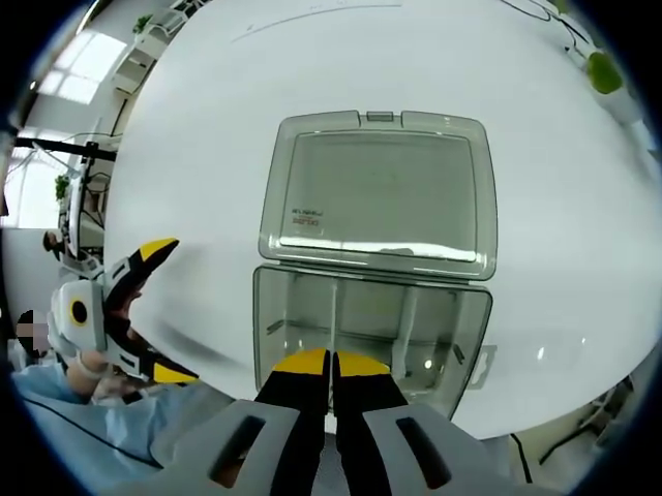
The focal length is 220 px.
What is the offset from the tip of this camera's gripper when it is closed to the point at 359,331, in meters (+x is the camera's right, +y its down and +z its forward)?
(0.019, 0.005, 0.051)

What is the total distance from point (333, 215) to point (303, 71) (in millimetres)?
187

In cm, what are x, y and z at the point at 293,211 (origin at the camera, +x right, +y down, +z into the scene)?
(-2.9, -3.1, 16.0)

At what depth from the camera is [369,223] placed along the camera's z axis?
14.6 centimetres

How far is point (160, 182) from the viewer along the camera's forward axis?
257 millimetres

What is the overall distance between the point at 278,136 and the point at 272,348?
180 mm

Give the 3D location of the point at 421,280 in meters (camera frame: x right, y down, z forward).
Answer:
(0.054, 0.017, 0.125)

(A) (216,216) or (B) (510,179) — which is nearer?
(B) (510,179)

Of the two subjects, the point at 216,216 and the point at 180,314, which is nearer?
the point at 216,216

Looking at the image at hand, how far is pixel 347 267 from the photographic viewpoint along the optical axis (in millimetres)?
142

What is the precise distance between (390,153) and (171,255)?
0.972ft

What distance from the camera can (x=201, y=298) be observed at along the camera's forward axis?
0.230 metres

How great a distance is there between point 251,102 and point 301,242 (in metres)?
0.193

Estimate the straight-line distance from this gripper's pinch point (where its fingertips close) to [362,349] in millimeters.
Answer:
60

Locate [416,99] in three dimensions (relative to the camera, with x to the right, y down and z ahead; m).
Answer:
(0.078, -0.142, 0.155)

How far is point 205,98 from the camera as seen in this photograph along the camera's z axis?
231 millimetres

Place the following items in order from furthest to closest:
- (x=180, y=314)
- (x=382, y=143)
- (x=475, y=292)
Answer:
1. (x=180, y=314)
2. (x=382, y=143)
3. (x=475, y=292)

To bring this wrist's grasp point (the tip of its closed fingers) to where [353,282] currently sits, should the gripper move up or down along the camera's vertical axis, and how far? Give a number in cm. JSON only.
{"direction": "up", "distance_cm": 3.8}

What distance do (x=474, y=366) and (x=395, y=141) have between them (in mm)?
167

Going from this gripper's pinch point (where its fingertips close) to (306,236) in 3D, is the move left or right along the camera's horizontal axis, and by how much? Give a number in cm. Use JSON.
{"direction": "left", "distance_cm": 2.2}

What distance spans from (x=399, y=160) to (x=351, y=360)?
13.1 cm

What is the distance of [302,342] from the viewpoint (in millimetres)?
192

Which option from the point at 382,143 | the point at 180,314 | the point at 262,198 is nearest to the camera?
the point at 382,143

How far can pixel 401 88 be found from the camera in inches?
6.23

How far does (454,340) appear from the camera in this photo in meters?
0.153

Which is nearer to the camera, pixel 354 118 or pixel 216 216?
pixel 354 118

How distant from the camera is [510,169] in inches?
5.30
